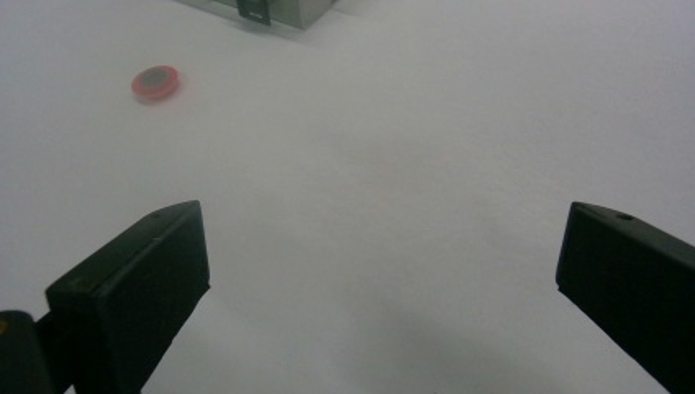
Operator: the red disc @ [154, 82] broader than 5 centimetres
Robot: Nope.
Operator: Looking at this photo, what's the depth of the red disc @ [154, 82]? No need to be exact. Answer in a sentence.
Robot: It's about 23 centimetres away.
